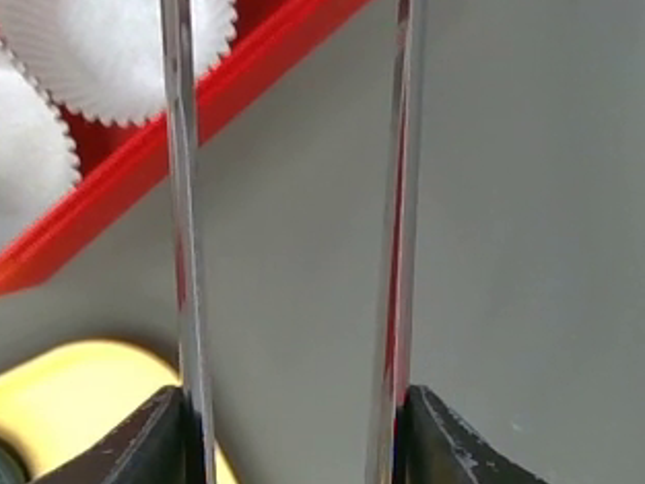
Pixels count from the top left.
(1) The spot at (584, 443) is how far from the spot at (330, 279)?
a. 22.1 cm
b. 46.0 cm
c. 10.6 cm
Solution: c
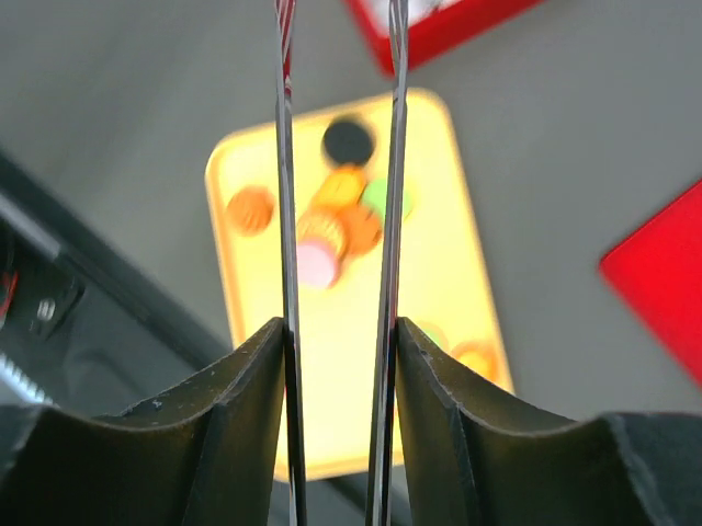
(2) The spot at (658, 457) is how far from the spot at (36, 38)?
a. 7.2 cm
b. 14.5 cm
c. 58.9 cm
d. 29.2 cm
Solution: c
